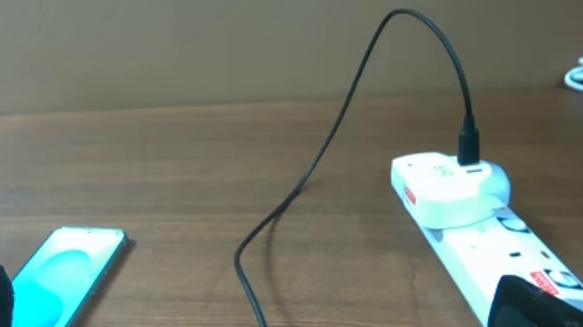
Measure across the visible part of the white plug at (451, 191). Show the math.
True size ≈ 5.2 cm
Edge pixels: (451, 157), (451, 227)
Apparent size = 227 - 157 = 70 px
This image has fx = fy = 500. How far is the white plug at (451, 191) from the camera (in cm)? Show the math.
Distance = focal length · true size / apparent size = 500 · 5.2 / 70 = 37.1 cm
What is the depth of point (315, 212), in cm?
42.4
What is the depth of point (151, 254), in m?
0.394
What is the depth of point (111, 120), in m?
0.638
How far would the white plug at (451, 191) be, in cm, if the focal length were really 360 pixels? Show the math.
Distance = focal length · true size / apparent size = 360 · 5.2 / 70 = 26.7 cm
